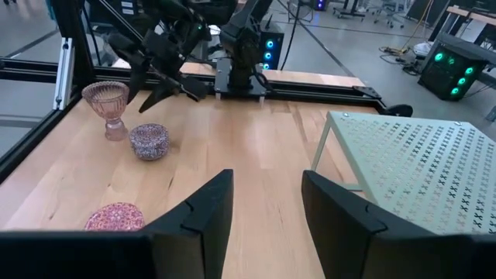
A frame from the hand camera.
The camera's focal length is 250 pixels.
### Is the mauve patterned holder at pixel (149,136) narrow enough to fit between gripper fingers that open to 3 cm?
No

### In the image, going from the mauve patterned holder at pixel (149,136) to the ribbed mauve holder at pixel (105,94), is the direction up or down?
Up

